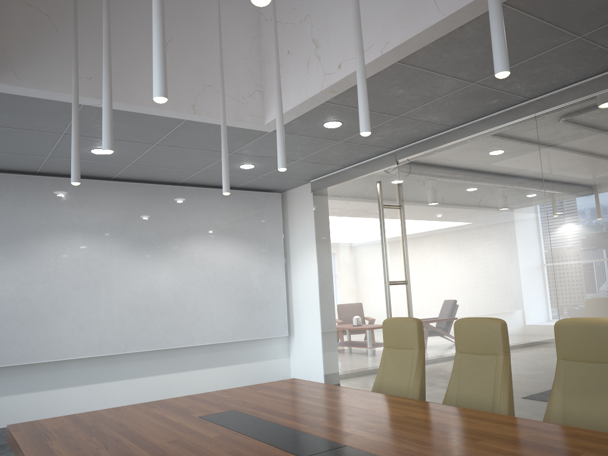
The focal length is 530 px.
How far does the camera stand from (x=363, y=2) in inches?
172

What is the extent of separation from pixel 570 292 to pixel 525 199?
1.04 meters

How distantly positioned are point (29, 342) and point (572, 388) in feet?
20.7

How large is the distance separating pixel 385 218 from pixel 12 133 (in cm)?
460

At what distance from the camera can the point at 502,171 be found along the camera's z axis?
5.73m

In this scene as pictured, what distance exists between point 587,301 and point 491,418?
257 centimetres

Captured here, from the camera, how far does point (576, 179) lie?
5056mm

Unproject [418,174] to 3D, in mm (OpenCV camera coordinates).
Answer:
(1470, -688, 6737)

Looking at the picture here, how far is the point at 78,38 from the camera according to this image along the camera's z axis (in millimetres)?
4694

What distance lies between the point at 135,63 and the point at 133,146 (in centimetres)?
146

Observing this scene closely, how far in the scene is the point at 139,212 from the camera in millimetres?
7821

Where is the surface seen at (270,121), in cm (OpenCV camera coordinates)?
(-36, -113, 559)

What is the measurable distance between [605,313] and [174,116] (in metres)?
4.49

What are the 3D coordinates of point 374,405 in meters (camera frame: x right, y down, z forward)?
(0.46, 1.17, 3.46)

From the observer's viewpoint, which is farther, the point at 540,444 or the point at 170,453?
the point at 170,453

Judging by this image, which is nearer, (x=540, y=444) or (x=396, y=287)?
(x=540, y=444)

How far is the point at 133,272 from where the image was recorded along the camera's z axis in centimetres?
765

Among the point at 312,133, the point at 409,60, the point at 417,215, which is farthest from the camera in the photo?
the point at 417,215

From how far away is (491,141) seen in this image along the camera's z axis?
5.85m

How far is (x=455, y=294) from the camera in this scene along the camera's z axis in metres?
6.21

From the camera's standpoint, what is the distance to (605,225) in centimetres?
482

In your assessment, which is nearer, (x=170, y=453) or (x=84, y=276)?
(x=170, y=453)

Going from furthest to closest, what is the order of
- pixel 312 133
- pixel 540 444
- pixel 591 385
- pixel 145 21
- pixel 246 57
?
pixel 312 133, pixel 246 57, pixel 145 21, pixel 591 385, pixel 540 444
